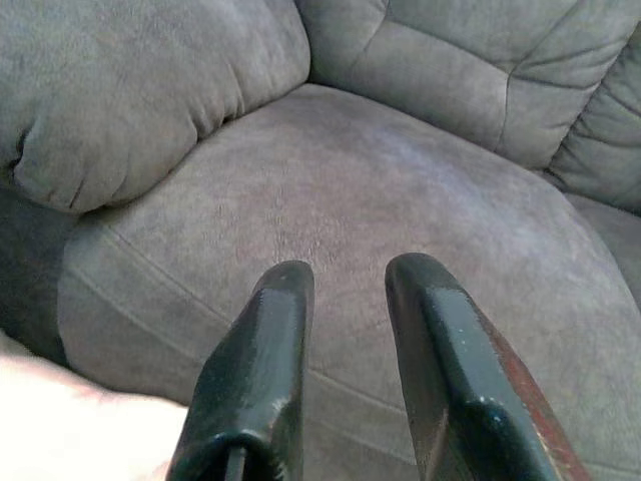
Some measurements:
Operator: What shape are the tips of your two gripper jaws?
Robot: Rounded and blunt
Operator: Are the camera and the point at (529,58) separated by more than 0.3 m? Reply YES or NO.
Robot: YES
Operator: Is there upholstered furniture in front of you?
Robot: Yes, there is upholstered furniture in front of me.
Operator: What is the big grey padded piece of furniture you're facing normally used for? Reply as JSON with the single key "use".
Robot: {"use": "sitting and relaxing on"}
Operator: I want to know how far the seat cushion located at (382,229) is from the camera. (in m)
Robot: Approx. 0.343 m
